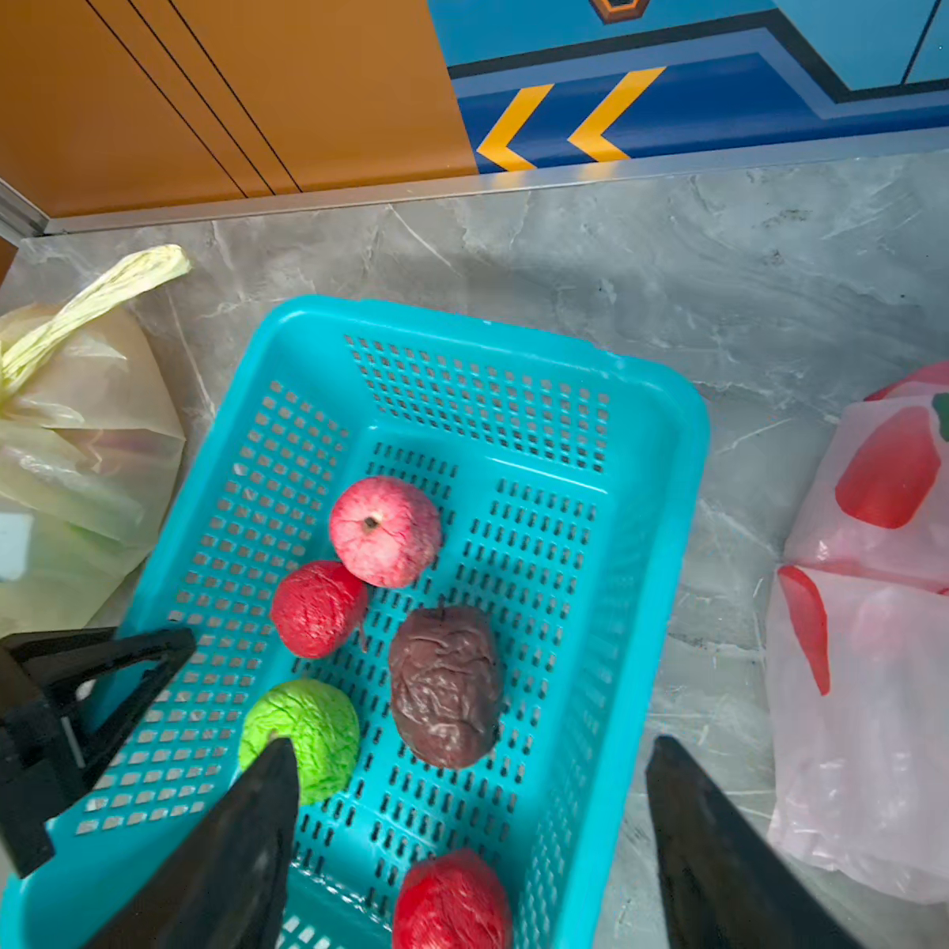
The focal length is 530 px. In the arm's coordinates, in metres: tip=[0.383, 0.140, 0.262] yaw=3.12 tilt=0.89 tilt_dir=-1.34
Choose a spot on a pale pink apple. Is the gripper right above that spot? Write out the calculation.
Pale pink apple: at (384, 522)
Where the gripper would land: (582, 727)
Error right in the image ≈ -0.111 m
Error up in the image ≈ 0.103 m
Image right, in the arm's axes = (cos(yaw), sin(yaw)) = (cos(3.12), sin(3.12)) = (-1.000, 0.022)
Image up, in the arm's axes = (-sin(yaw), cos(yaw)) = (-0.022, -1.000)
Move = error right · image right + error up · image up = -0.111 · (-1.000, 0.022) + 0.103 · (-0.022, -1.000) = (0.109, -0.105) m
Goal = tip + move = (0.383, 0.140) + (0.109, -0.105) = (0.492, 0.035) m
Distance to move = √(0.109² + (-0.105)²) = 0.151 m
Lined up (within 0.02 m)? 0.151 ≥ 0.02, so no
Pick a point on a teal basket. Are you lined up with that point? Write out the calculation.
Teal basket: at (547, 436)
Where the gripper would land: (582, 727)
Error right in the image ≈ -0.014 m
Error up in the image ≈ 0.154 m
Image right, in the arm's axes = (cos(yaw), sin(yaw)) = (cos(3.12), sin(3.12)) = (-1.000, 0.022)
Image up, in the arm's axes = (-sin(yaw), cos(yaw)) = (-0.022, -1.000)
Move = error right · image right + error up · image up = -0.014 · (-1.000, 0.022) + 0.154 · (-0.022, -1.000) = (0.011, -0.154) m
Goal = tip + move = (0.383, 0.140) + (0.011, -0.154) = (0.394, -0.014) m
Distance to move = √(0.011² + (-0.154)²) = 0.154 m
Lined up (within 0.02 m)? 0.154 ≥ 0.02, so no
